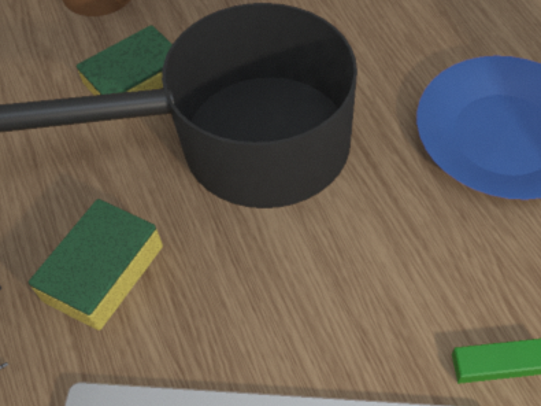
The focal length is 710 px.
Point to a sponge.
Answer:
[96, 264]

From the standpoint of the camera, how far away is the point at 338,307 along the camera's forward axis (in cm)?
60.1

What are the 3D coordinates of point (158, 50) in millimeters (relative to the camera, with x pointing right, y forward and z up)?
(-112, 751, 154)

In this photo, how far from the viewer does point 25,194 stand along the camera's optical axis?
27.18 inches

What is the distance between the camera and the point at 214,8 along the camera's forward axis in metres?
0.823

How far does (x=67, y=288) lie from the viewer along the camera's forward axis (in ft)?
1.932

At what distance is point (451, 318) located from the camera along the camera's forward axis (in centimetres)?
58.7

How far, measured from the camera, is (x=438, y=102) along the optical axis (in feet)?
2.323

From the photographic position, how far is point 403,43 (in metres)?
0.777

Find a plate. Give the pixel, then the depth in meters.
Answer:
(510,128), 0.696 meters

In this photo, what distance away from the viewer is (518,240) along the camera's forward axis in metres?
0.627
